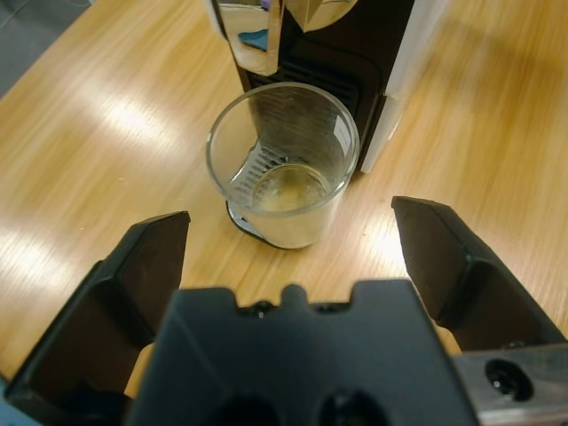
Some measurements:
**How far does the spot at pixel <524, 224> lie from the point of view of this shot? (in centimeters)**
21.2 centimeters

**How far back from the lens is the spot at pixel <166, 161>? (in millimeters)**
250 millimeters

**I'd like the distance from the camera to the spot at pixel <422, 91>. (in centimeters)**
25.5 centimeters

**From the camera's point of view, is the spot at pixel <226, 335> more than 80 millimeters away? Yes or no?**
no

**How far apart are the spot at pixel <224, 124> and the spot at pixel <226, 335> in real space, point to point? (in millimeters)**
111 millimeters

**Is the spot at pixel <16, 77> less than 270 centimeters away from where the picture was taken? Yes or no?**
yes

